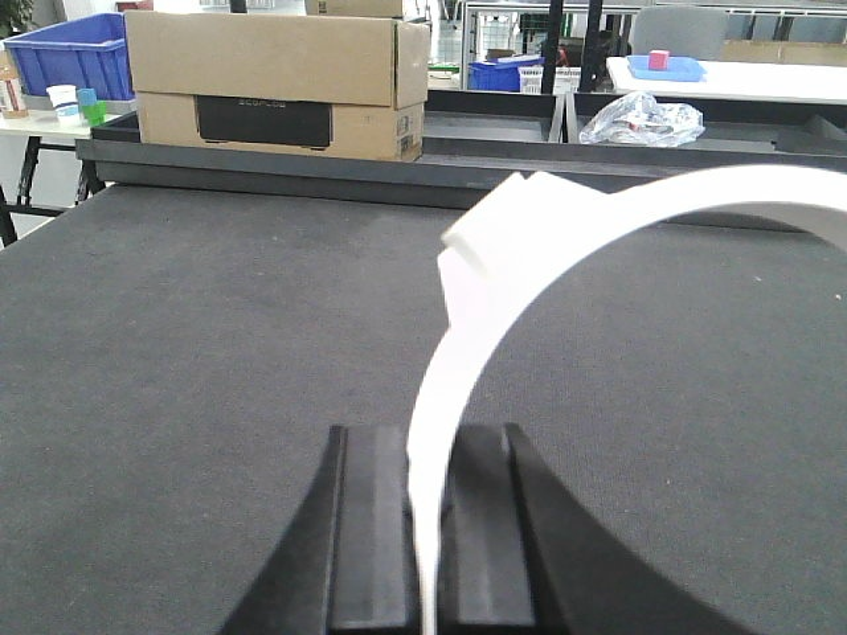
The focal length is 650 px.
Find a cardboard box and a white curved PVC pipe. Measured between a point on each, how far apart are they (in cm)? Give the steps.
Cardboard box: at (279, 80), depth ≈ 110.5 cm
White curved PVC pipe: at (556, 232), depth ≈ 11.4 cm
Gap in the image plane ≈ 43.8 cm
Depth gap = 110.5 − 11.4 = 99.1 cm
Total distance = √(gap in the image plane² + depth gap²) = √(43.8² + 99.1²) = 108.3 cm
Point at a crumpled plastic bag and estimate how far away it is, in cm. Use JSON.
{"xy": [642, 119], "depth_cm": 181.8}
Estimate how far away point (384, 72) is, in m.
1.072
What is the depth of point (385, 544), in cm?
8.3
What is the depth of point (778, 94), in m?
2.189
